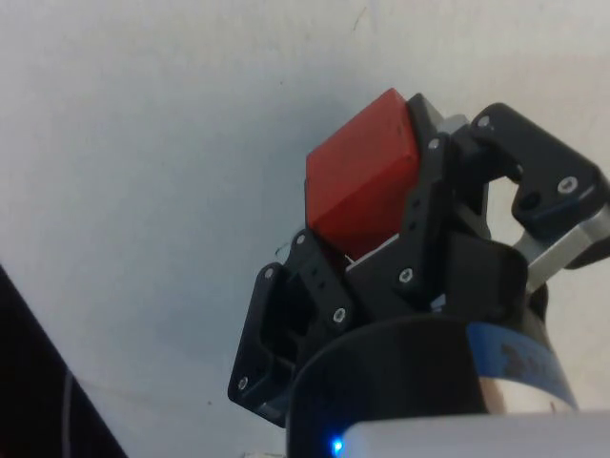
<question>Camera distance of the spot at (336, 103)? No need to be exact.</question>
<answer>35 cm from the camera.</answer>
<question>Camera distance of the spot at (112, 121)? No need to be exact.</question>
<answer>37 cm from the camera.</answer>
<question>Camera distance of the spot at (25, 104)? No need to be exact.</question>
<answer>37 cm from the camera.</answer>
